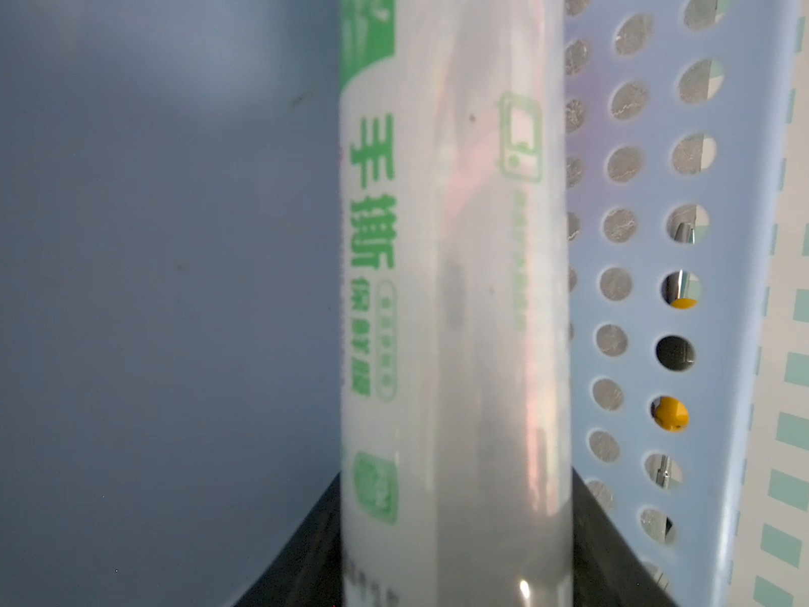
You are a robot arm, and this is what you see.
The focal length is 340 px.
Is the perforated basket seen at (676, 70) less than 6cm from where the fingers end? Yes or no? No
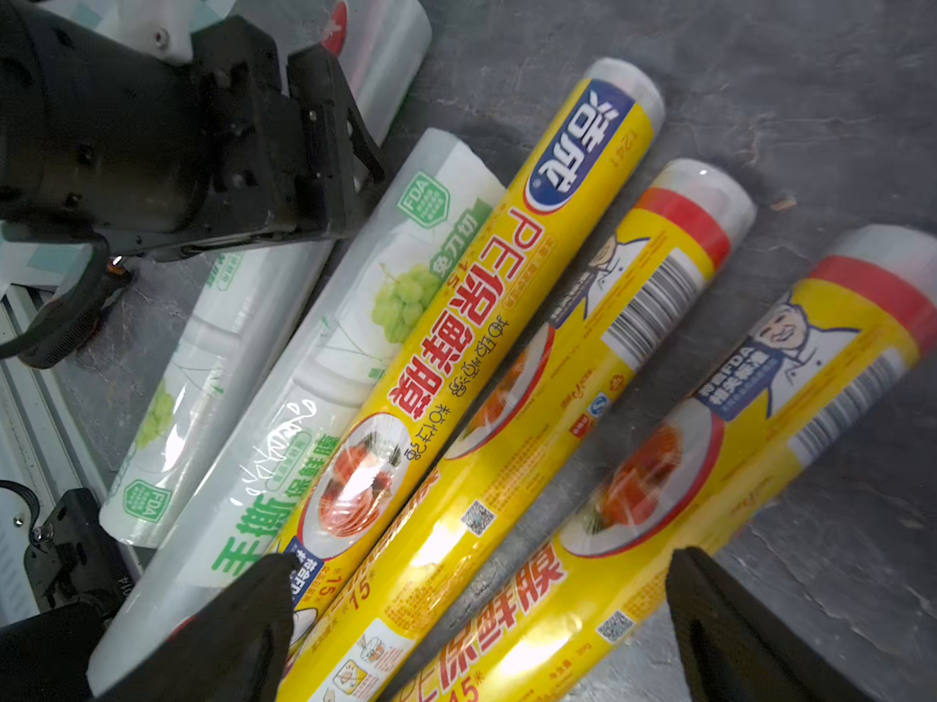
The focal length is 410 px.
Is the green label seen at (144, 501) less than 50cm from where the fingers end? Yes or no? Yes
